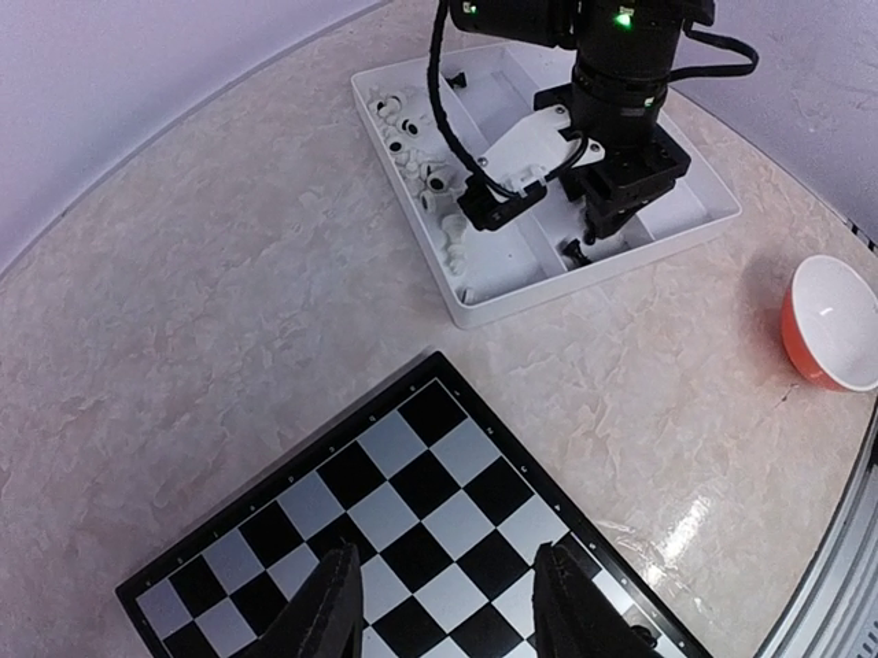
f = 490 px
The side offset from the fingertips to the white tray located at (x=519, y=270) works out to 5.9 cm right.
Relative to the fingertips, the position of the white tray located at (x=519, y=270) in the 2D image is higher.
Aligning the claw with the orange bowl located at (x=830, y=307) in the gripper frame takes 33.2 cm right and 3.7 cm down.
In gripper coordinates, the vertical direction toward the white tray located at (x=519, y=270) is down.
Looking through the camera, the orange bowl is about 32.0 cm away.
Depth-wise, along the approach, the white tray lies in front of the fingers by 27.8 cm.
